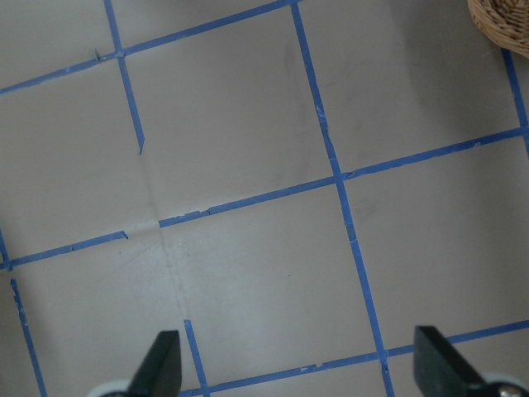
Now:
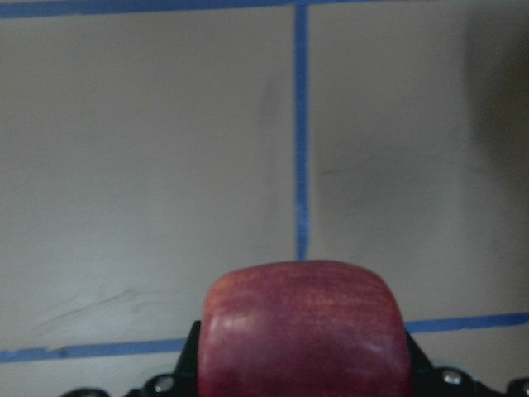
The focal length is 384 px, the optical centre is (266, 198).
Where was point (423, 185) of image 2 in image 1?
[385, 79]
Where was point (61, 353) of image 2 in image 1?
[206, 215]
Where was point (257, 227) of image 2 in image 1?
[297, 123]
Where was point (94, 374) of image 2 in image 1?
[225, 223]
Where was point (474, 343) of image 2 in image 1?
[440, 166]
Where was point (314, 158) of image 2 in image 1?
[320, 79]
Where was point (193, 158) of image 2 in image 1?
[256, 94]
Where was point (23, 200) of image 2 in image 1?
[174, 135]
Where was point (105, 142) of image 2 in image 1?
[210, 96]
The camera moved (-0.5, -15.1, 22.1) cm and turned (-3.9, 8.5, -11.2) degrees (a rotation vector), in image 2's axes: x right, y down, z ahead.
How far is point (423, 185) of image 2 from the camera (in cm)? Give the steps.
In image 1: (385, 79)
Lens distortion: small
Without the rotation = (385, 79) rotated by (3.9, -8.5, 11.2) degrees = (350, 75)
Disparity in y = 75 − 185 = -110 px
Pixels from centre = 75 − 198 = -123 px
Depth = (focal length × move down − pixels from centre × move ahead) / disparity = (384 × (-15.1) − (-123) × 22.1) / (-110) = (-5798.4 − (-2718.3)) / (-110) = -3080.1 / (-110) = 28.0 cm
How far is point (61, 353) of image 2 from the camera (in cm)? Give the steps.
In image 1: (206, 215)
Lens distortion: small
Without the rotation = (206, 215) rotated by (3.9, -8.5, 11.2) degrees = (146, 171)
Disparity in y = 171 − 353 = -182 px
Pixels from centre = 171 − 198 = -27 px
Depth = (focal length × move down − pixels from centre × move ahead) / disparity = (384 × (-15.1) − (-27) × 22.1) / (-182) = (-5798.4 − (-596.7)) / (-182) = -5201.7 / (-182) = 28.6 cm
